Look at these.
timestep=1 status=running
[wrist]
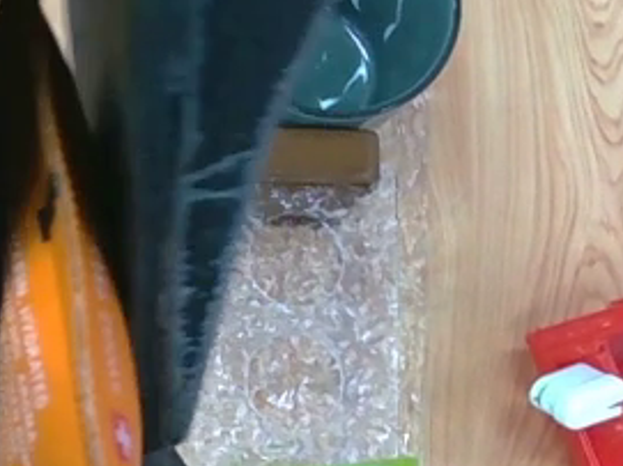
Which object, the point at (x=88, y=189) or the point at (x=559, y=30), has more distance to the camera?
the point at (x=559, y=30)
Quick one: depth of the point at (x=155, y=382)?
8.2 cm
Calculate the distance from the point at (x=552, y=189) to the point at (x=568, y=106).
4.0 cm
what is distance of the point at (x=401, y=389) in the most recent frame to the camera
45.1 cm
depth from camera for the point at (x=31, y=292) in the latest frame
7.2 cm
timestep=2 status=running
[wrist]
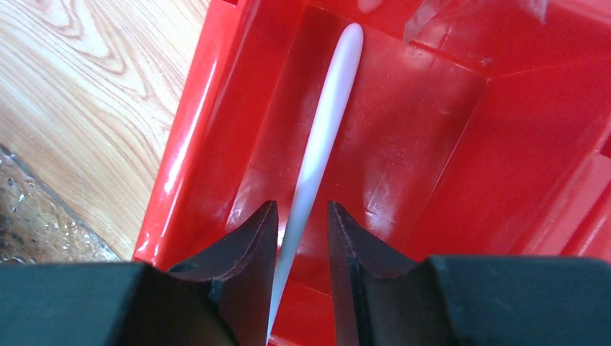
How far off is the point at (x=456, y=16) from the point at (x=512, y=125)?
4.8 cm
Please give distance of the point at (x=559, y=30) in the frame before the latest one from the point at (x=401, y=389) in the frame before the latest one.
18.3 cm
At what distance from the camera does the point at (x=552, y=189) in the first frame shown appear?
48.9 cm
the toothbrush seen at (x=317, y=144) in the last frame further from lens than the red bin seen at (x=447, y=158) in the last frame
no
